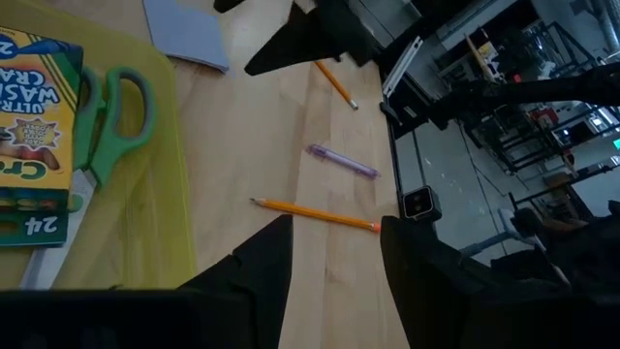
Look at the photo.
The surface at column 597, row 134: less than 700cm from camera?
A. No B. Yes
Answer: B.
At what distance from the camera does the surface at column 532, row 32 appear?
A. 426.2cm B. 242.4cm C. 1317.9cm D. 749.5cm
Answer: A.
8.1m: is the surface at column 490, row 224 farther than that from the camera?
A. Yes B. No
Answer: B.
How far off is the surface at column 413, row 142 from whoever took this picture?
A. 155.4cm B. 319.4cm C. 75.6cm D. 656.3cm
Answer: B.
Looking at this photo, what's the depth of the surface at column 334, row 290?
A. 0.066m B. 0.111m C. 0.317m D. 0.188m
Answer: C.
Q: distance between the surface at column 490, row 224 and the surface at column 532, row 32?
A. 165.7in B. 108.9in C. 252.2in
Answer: B.
